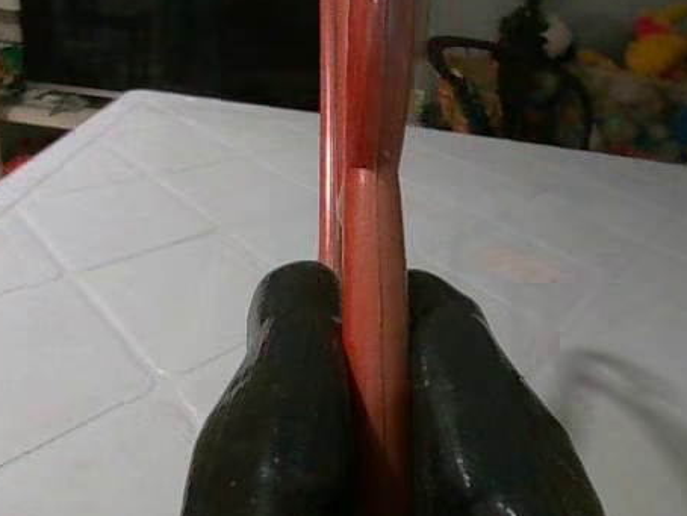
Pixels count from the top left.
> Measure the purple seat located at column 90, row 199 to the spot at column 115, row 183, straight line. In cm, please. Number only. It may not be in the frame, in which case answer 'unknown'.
unknown
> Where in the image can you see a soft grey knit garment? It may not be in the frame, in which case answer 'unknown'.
unknown
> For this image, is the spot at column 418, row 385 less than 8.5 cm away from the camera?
Yes
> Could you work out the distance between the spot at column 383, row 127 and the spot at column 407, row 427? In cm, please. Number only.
3.8
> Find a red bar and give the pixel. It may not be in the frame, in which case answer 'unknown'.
column 362, row 121
